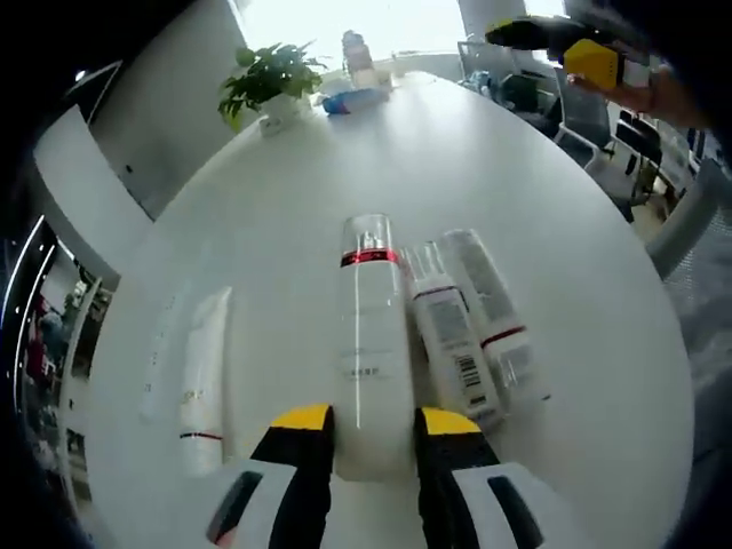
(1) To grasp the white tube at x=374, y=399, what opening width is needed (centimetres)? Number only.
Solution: 3.1
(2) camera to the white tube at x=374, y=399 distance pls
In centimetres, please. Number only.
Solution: 9.4
